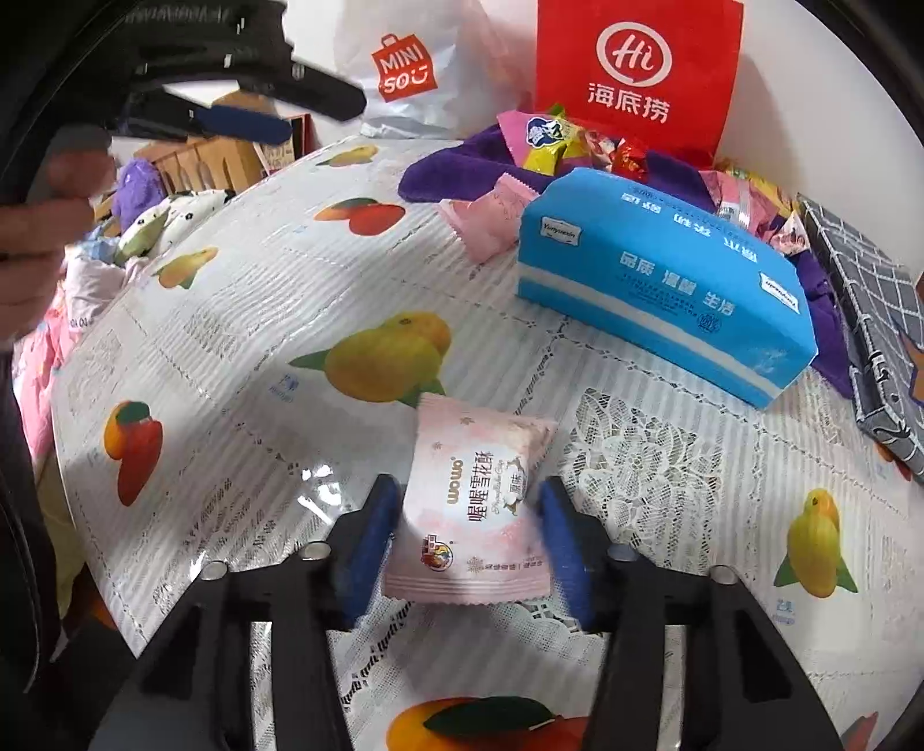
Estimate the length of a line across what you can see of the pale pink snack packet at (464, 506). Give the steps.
Real span ≈ 4.1 cm
Edge pixels: (405, 494), (537, 521)
Span in the image = √((537 − 405)² + (521 − 494)²) = 135 px
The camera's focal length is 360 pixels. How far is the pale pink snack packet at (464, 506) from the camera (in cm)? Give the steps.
Depth = focal length × real span / span in the image = 360 × 4.1 / 135 = 10.9 cm
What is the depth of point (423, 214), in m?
0.249
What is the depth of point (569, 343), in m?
0.171
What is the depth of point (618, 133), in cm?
30.3
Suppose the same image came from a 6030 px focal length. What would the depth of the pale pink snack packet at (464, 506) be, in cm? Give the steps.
Depth = focal length × real span / span in the image = 6030 × 4.1 / 135 = 183.1 cm
